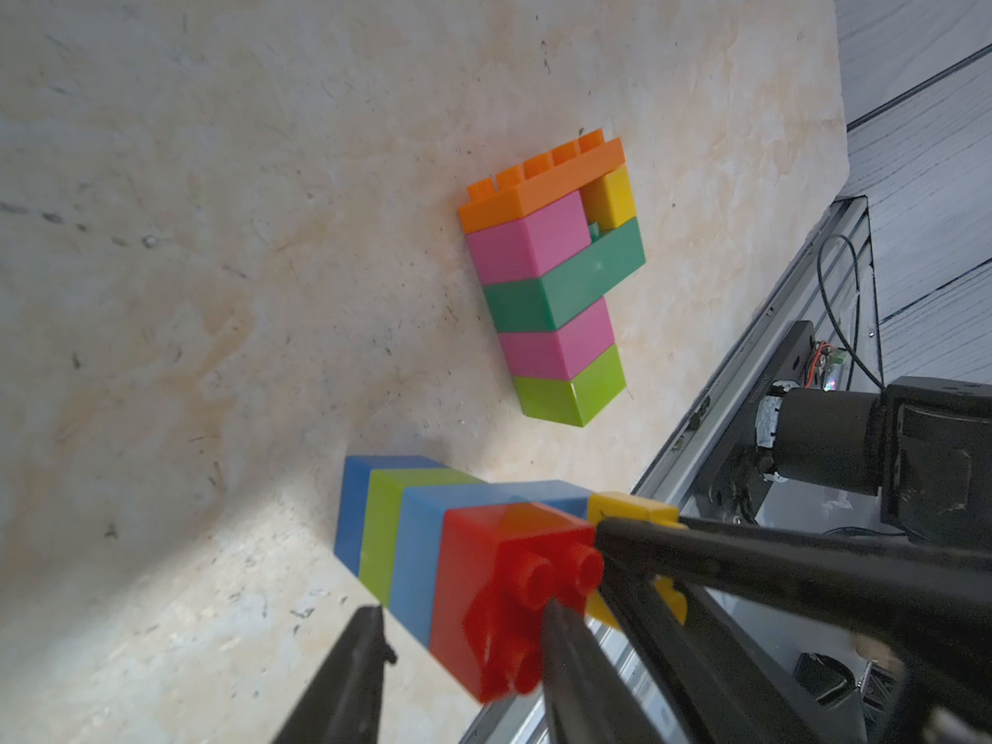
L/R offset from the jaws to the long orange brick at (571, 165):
1.6 in right
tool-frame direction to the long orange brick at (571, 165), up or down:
up
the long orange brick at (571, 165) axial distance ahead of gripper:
4.0 in
